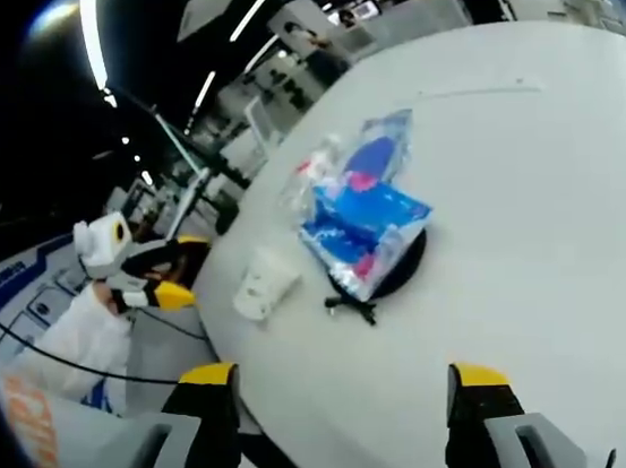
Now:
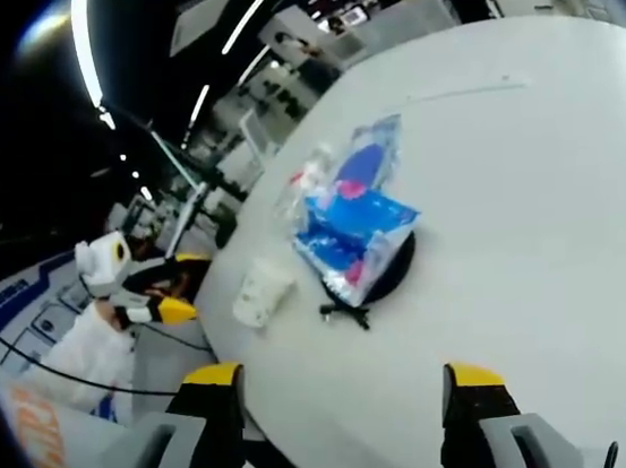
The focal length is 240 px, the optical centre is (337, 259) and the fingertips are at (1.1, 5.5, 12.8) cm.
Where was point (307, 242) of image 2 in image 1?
[314, 233]
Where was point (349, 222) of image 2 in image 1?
[359, 214]
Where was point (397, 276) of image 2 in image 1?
[408, 271]
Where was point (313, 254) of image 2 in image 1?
[319, 246]
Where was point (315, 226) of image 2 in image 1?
[323, 217]
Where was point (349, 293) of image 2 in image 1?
[357, 287]
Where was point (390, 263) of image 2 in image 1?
[401, 258]
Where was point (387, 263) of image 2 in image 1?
[398, 258]
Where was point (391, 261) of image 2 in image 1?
[402, 256]
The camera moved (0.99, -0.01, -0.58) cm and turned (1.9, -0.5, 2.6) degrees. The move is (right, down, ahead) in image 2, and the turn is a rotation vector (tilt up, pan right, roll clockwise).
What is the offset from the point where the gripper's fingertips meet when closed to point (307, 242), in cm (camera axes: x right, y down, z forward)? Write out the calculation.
Match in image 1: (314, 233)
Lens distortion: small
Corrected for the turn = (314, 233) rotated by (-1.9, 0.5, -2.6) degrees = (315, 242)
Shift in x = 315 − 307 = 8 px, too small to triangulate
Estimated depth ≈ 27.7 cm
Right of the camera = (x − centre x) × depth / focal length = (307 − 337) × 27.7 / 240 = -3.5 cm
Down from the camera = (y − centre y) × depth / focal length = (242 − 259) × 27.7 / 240 = -2.0 cm
Offset = (right, down, depth) − fingertips = (-3.5, -2.0, 27.7) − (1.1, 5.5, 12.8) = (-4.6, -7.5, 14.9) cm
Would the fingertips close on that exact spot? no
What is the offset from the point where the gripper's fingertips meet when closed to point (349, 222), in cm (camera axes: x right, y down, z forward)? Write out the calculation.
Match in image 1: (359, 214)
Lens distortion: too large to triangulate
Estimated depth ≈ 23.1 cm
Right of the camera = (x − centre x) × depth / focal length = (349 − 337) × 23.1 / 240 = 1.2 cm
Down from the camera = (y − centre y) × depth / focal length = (222 − 259) × 23.1 / 240 = -3.6 cm
Offset = (right, down, depth) − fingertips = (1.2, -3.6, 23.1) − (1.1, 5.5, 12.8) = (0.1, -9.1, 10.3) cm
Would the fingertips close on that exact spot? no
